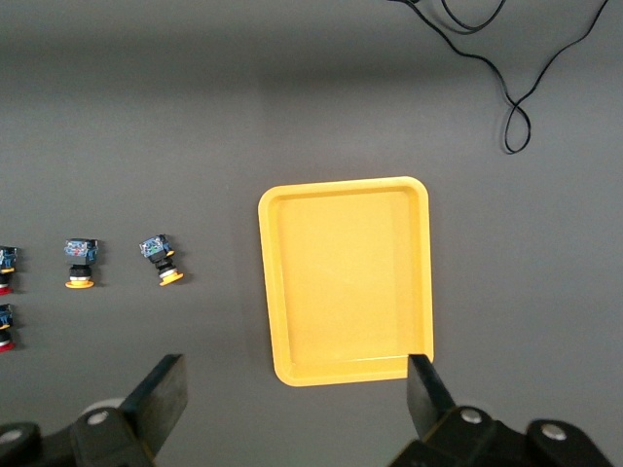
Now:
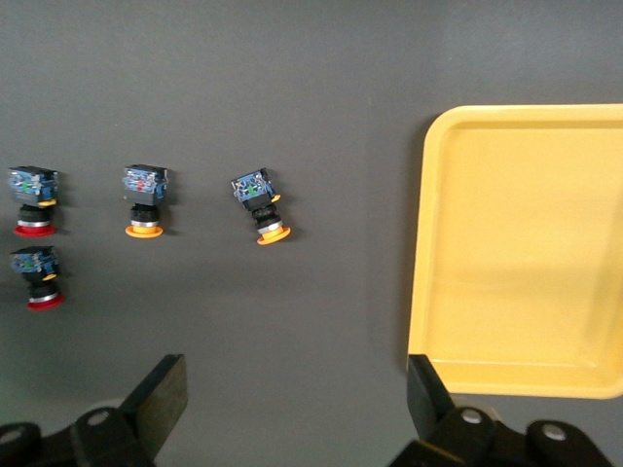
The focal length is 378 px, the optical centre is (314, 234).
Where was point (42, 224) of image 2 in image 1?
[2, 286]
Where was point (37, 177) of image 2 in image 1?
[1, 252]
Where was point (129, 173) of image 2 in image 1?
[69, 244]
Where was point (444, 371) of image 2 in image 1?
[305, 371]
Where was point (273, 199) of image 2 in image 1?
[168, 254]
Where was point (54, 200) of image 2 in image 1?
[12, 268]
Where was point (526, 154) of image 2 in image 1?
[328, 212]
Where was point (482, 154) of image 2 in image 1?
[301, 214]
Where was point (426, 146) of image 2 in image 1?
[259, 212]
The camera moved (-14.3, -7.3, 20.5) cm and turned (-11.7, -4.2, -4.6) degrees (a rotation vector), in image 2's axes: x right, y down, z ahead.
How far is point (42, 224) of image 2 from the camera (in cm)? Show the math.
Same point in image 1: (2, 286)
Lens distortion: small
With the camera's turn undone = (2, 286) rotated by (11.7, 4.2, 4.6) degrees = (46, 185)
Disparity in y = 185 - 224 = -39 px
Pixels from centre = 185 - 234 = -49 px
Depth = (focal length · move down - pixels from centre · move ahead) / disparity = (378 · (-7.3) - (-49) · 20.5) / (-39) = (-2759.4 - (-1004.5)) / (-39) = -1754.9 / (-39) = 45.0 cm
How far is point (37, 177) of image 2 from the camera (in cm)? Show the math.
Same point in image 1: (1, 252)
Lens distortion: small
With the camera's turn undone = (1, 252) rotated by (11.7, 4.2, 4.6) degrees = (43, 152)
Disparity in y = 152 - 177 = -25 px
Pixels from centre = 152 - 234 = -82 px
Depth = (focal length · move down - pixels from centre · move ahead) / disparity = (378 · (-7.3) - (-82) · 20.5) / (-25) = (-2759.4 - (-1681)) / (-25) = -1078.4 / (-25) = 43.1 cm
